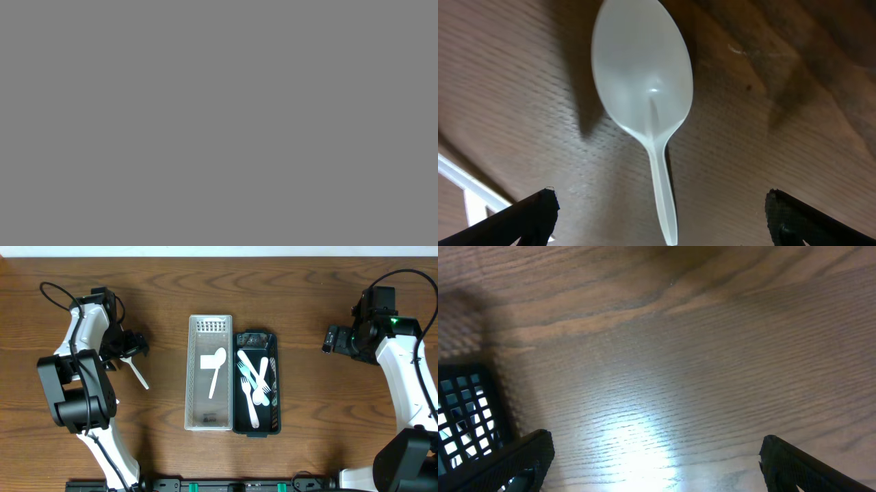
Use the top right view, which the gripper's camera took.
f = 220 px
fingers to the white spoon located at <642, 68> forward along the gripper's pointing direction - 0.02 metres
